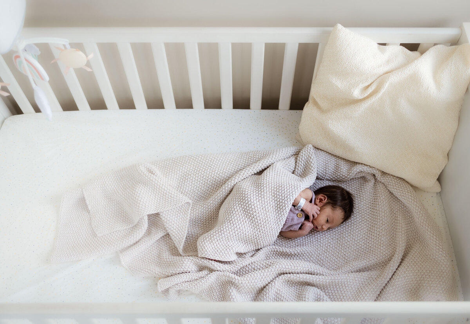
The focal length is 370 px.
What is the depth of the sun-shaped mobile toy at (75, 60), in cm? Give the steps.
Edge pixels: (55, 47), (92, 70)
True span: about 10.9 cm
Apparent span = sqrt((92 - 55)^2 + (70 - 47)^2) = 44 px
Distance from the camera = focal length * true span / apparent span = 370 * 10.9 / 44 = 91.7 cm
